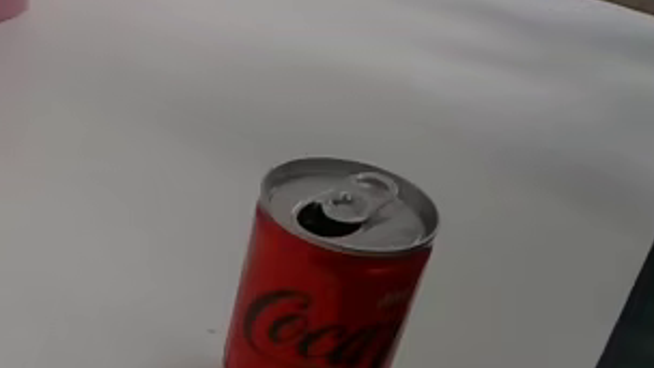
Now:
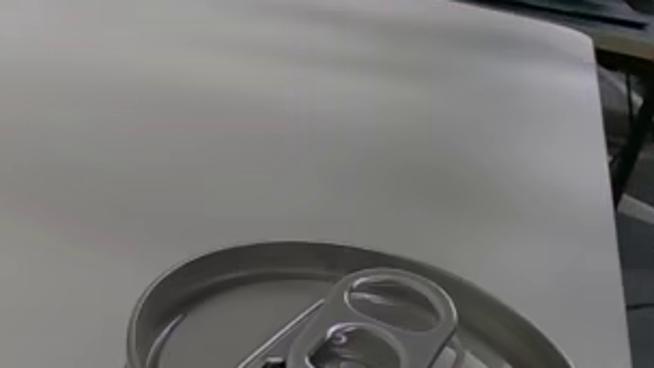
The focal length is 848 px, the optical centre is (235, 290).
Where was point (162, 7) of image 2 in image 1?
out of view
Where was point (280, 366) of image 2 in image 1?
[319, 204]
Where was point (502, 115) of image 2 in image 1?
[611, 112]
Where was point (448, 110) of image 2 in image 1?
[563, 104]
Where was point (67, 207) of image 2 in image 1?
[246, 146]
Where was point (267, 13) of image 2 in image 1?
[433, 6]
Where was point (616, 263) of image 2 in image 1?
[651, 235]
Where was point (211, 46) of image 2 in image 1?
[377, 33]
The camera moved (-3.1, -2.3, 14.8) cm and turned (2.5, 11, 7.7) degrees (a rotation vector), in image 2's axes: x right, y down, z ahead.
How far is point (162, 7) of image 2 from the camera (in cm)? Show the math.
Match in image 1: out of view, so can't triangulate
Depth ≈ 64.4 cm
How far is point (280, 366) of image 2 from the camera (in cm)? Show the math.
Match in image 1: (319, 204)
Lens distortion: small
With the camera's turn undone = (319, 204) rotated by (-2.5, -11, -7.7) degrees = (146, 242)
Parallax in x = 146 − 280 = -134 px
Pixels from centre = 146 − 235 = -89 px
Depth = (focal length × move right − pixels from centre × move ahead) ÷ parallax = (848 × (-3.1) − (-89) × 14.8) ÷ (-134) = (-2628.8 − (-1317.2)) ÷ (-134) = -1311.6 ÷ (-134) = 9.8 cm
